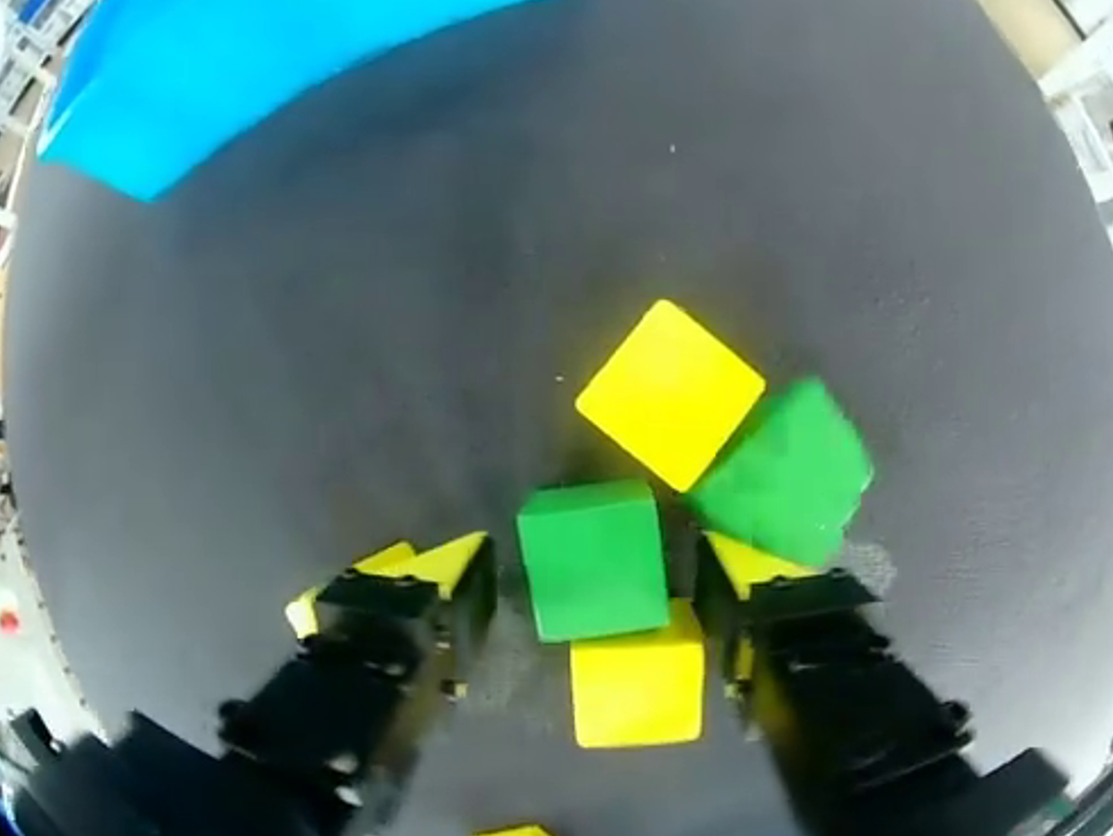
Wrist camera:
how wide would u say the yellow cube at (x=671, y=394) is
[meters] A rough figure will do. Answer: 0.03 m
What's the distance to the yellow cube at (x=671, y=394) from the camera position in meters? A rough figure will do. Answer: 0.10 m
Please give distance of the yellow cube at (x=671, y=394) from the green cube at (x=589, y=537). [meters] A rough figure will do. Answer: 0.03 m
I'd like the distance from the camera to the green cube at (x=589, y=537). [meters] A rough figure will do. Answer: 0.09 m
